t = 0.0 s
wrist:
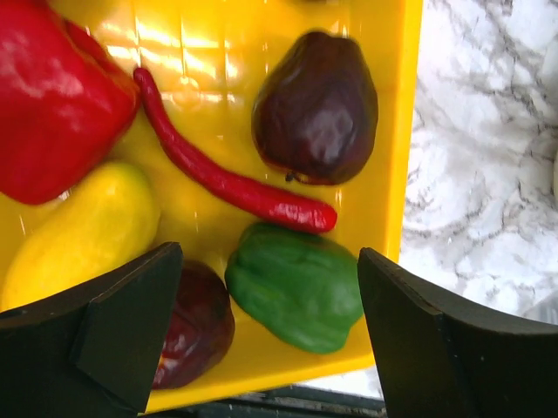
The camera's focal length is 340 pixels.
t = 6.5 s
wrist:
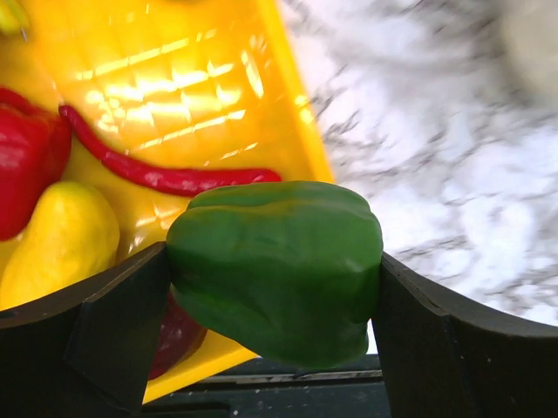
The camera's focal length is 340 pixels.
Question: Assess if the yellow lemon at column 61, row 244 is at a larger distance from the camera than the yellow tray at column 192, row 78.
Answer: No

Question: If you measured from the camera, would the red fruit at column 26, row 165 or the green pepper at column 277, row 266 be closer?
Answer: The green pepper

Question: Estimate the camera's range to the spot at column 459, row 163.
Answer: About 29.6 centimeters

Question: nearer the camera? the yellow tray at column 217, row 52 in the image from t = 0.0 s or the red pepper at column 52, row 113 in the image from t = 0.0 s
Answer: The red pepper

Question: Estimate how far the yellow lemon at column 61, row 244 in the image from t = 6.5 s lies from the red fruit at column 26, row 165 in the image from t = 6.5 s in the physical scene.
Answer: About 4.9 centimeters

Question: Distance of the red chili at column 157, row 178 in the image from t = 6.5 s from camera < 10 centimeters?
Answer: No

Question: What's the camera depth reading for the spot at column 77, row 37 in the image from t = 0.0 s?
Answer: About 17.5 centimeters

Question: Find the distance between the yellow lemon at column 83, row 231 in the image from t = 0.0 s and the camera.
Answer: About 17.2 centimeters

